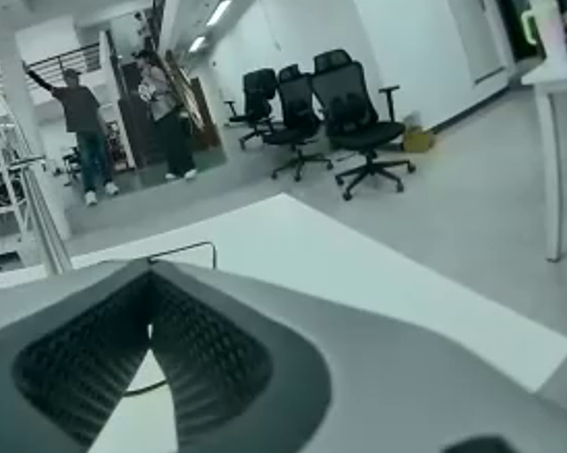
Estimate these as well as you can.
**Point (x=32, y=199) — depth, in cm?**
Roughly 35.7 centimeters

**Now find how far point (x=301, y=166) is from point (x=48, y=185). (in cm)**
Roughly 277.2 centimeters

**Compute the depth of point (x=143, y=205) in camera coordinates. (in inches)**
Roughly 130.2 inches

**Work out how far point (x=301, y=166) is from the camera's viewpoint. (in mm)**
Roughly 3422 millimeters

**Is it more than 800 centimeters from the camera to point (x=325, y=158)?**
No

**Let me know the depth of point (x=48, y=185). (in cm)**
Roughly 274.9 centimeters

